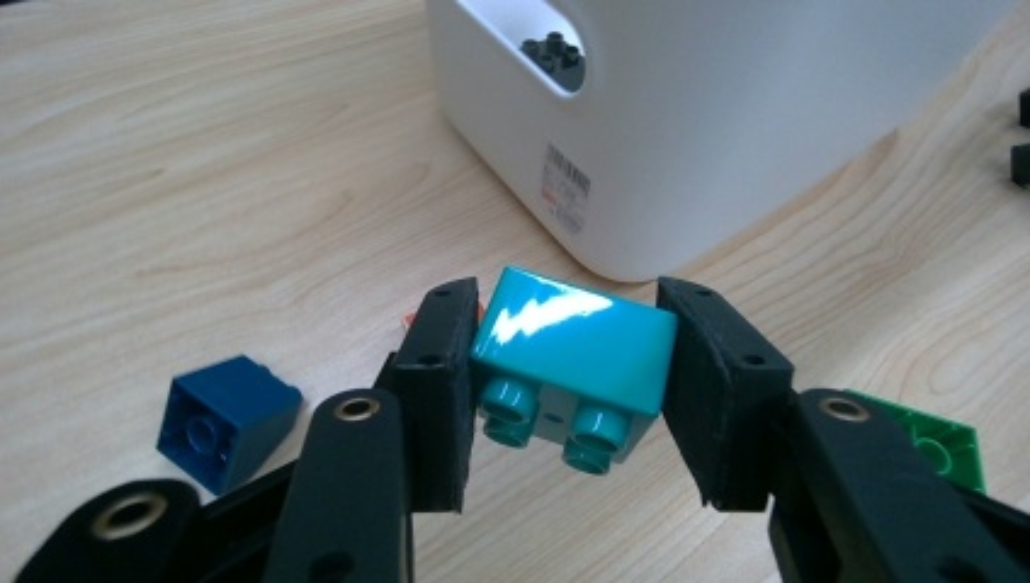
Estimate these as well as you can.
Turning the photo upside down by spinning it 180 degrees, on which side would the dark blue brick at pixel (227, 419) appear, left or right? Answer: right
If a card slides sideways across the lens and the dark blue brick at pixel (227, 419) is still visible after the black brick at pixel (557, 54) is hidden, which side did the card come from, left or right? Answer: right
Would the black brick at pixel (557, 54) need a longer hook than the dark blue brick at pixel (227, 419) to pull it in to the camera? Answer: yes
